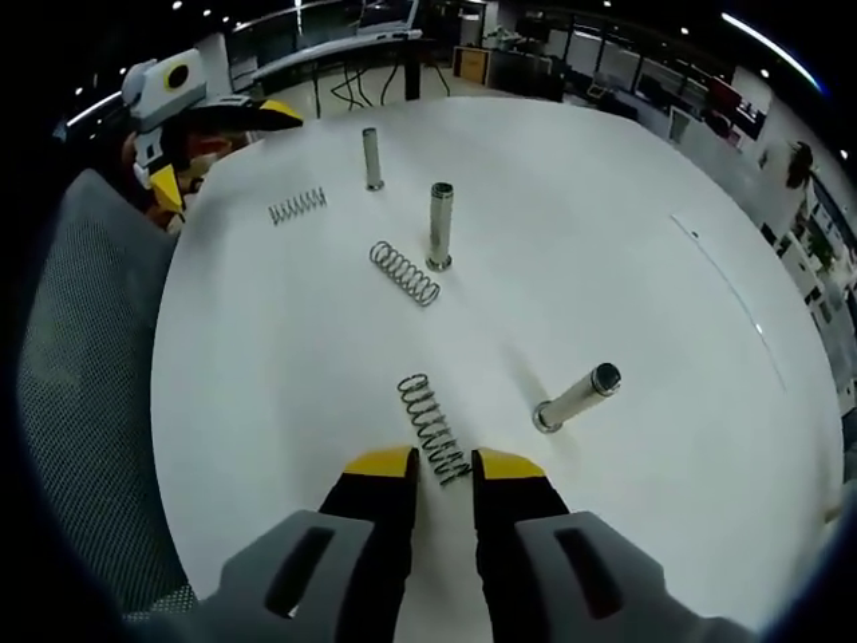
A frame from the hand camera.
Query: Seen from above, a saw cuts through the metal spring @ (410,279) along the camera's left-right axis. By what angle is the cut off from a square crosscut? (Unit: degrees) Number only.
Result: 42
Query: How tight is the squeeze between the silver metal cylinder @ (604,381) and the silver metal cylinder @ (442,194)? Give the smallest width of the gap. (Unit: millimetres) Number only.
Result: 102
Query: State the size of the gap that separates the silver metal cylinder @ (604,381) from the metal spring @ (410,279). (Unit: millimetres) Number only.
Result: 85
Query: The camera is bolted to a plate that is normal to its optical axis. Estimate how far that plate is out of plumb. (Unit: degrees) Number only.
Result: 58
